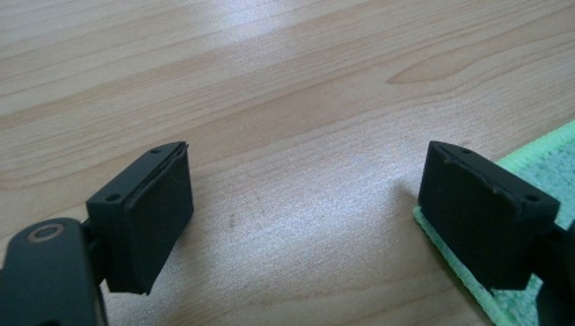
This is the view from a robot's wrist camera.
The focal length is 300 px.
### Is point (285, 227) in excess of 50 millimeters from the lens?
Yes

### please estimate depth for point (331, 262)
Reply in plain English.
The camera depth at point (331, 262) is 94 millimeters.

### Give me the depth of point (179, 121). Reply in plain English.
The distance from the camera to point (179, 121) is 115 millimeters.

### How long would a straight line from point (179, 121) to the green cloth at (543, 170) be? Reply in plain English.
The segment joining point (179, 121) and the green cloth at (543, 170) has a length of 127 millimeters.

